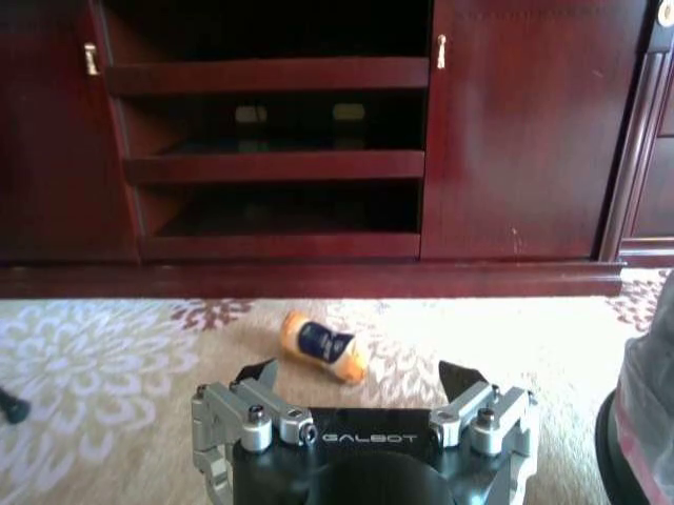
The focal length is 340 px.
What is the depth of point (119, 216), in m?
0.851
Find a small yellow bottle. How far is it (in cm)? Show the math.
Position in the image: (331, 349)
Endpoints: (283, 325), (366, 367)
Size in pixels = sqrt((366 - 283)^2 + (367 - 325)^2) = 93 px
True size ≈ 18.1 cm
Distance from the camera = focal length * true size / size in pixels = 340 * 18.1 / 93 = 66.2 cm
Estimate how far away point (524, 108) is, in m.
0.765
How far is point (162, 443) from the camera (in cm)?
53.7
